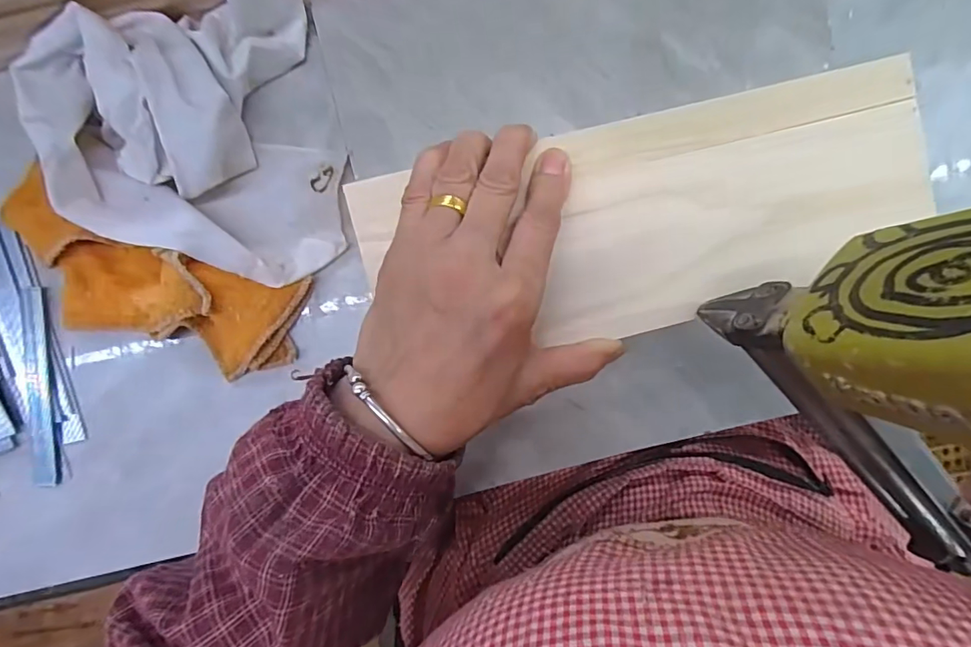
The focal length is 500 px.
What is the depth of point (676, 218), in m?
0.232
